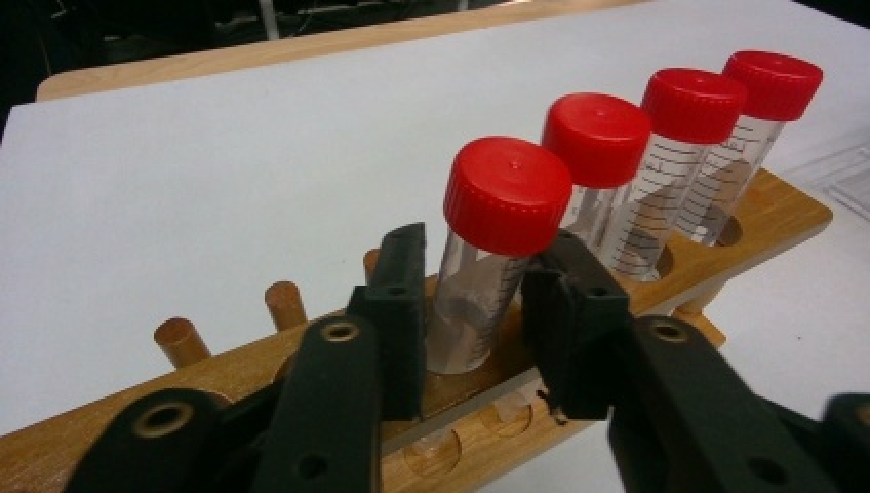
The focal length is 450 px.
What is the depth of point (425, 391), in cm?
8.4
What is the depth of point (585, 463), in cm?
16.9
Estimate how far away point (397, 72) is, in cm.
37.7
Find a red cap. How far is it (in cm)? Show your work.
Location: (509, 185)
Opposite edges: (449, 177), (560, 214)
Size in pixels = sqrt((560 - 449)^2 + (214 - 177)^2) = 117 px
Physical size ≈ 1.6 cm
Distance = focal length * physical size / size in pixels = 450 * 1.6 / 117 = 6.2 cm
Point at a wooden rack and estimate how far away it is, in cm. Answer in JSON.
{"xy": [780, 216], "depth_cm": 14.0}
